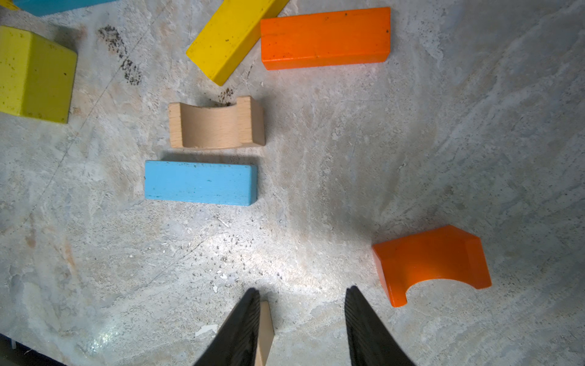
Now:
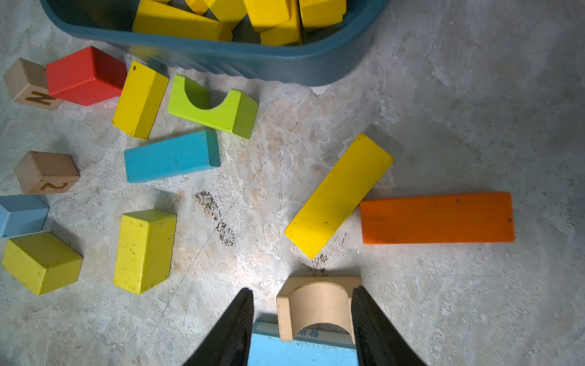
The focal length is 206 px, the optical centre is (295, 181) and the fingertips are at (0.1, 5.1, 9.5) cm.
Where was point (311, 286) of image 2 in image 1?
[212, 110]
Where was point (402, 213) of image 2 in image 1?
[298, 29]
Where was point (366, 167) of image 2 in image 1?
out of view
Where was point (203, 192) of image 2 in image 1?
[108, 27]
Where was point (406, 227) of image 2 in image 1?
[301, 42]
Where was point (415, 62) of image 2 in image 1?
out of view
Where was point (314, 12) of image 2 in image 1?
out of view
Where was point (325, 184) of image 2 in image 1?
[227, 0]
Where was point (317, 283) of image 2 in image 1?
[218, 108]
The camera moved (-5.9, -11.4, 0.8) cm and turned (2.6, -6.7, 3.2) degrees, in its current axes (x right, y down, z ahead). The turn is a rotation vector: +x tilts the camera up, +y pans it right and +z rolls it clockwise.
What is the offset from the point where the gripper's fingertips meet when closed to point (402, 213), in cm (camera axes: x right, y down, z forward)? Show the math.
In image 1: (298, 29)
Lens distortion: small
Corrected for the turn = (298, 29) rotated by (-2.6, 6.7, -3.2) degrees = (314, 42)
Disparity in y = 42 − 213 = -171 px
Pixels from centre = 42 − 181 = -139 px
Depth = (focal length × move down − pixels from centre × move ahead) / disparity = (206 × (-11.4) − (-139) × 0.8) / (-171) = (-2348.4 − (-111.2)) / (-171) = -2237.2 / (-171) = 13.1 cm
Right of the camera = (x − centre x) × depth / focal length = (402 − 295) × 13.1 / 206 = 6.8 cm
Down from the camera = (y − centre y) × depth / focal length = (213 − 181) × 13.1 / 206 = 2.0 cm
From the fingertips = (right, down, depth) − fingertips = (6.8, 2.0, 13.1) − (0.1, 5.1, 9.5) = (6.7, -3.1, 3.6) cm
Would closing now pinch that exact spot? no
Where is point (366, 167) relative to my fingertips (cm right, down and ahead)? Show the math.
In image 1: out of view, so can't triangulate
Depth by eye ≈ 14.4 cm
Right of the camera = (x − centre x) × depth / focal length = (366 − 295) × 14.4 / 206 = 5.0 cm
Down from the camera = (y − centre y) × depth / focal length = (167 − 181) × 14.4 / 206 = -1.0 cm
From the fingertips = (right, down, depth) − fingertips = (5.0, -1.0, 14.4) − (0.1, 5.1, 9.5) = (4.9, -6.1, 4.9) cm
Would closing now pinch that exact spot? no
